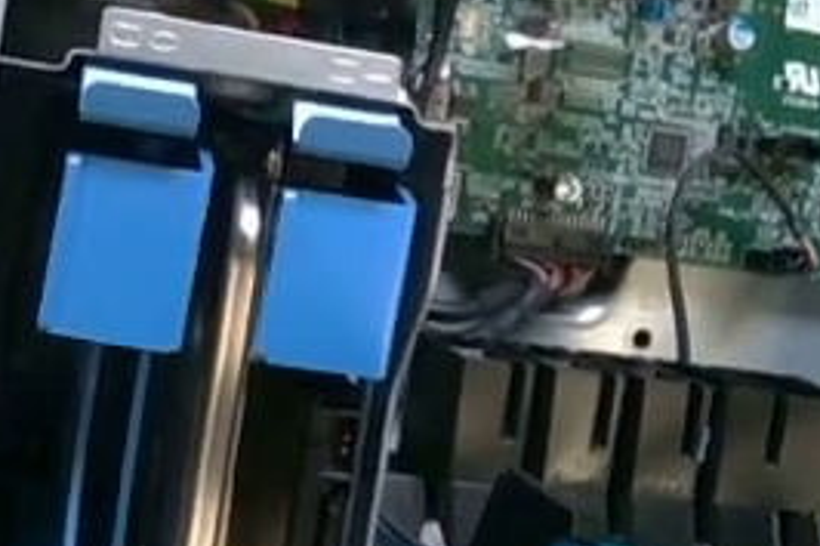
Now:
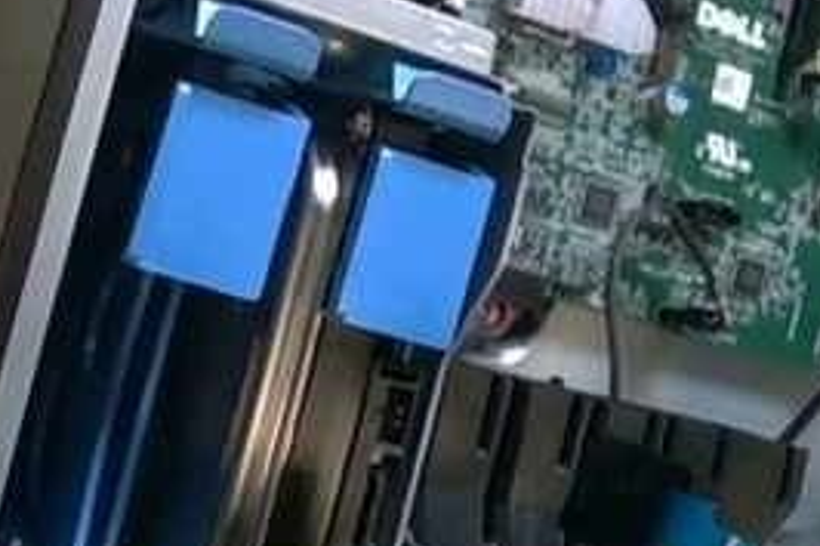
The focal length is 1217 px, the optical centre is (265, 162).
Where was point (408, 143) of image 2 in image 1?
[318, 179]
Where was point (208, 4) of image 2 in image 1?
[90, 73]
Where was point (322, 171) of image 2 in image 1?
[247, 209]
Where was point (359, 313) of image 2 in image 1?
[278, 354]
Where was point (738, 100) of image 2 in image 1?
[816, 23]
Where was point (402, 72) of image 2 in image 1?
[300, 111]
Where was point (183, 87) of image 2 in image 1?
[72, 159]
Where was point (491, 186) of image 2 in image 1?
[412, 212]
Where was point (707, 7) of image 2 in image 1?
out of view
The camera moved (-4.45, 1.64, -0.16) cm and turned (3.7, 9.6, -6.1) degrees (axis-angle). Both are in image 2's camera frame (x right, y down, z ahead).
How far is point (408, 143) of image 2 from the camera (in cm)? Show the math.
Match in image 1: (318, 179)
Lens distortion: small
With the camera's turn undone = (318, 179) rotated by (-3.7, -9.6, 6.1) degrees = (107, 253)
Disparity in x = 107 - 408 = -301 px
Pixels from centre = 107 - 265 = -158 px
Depth = (focal length * move right - pixels from centre * move ahead) / disparity = (1217 * (-4.45) - (-158) * (-0.16)) / (-301) = (-5415.65 - 25.28) / (-301) = -5440.93 / (-301) = 18.1 cm
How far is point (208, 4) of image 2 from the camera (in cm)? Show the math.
Match in image 1: (90, 73)
Lens distortion: small
With the camera's turn undone = (90, 73) rotated by (-3.7, -9.6, 6.1) degrees = (-117, 120)
Disparity in x = -117 - 208 = -325 px
Pixels from centre = -117 - 265 = -382 px
Depth = (focal length * move right - pixels from centre * move ahead) / disparity = (1217 * (-4.45) - (-382) * (-0.16)) / (-325) = (-5415.65 - 61.12) / (-325) = -5476.77 / (-325) = 16.9 cm
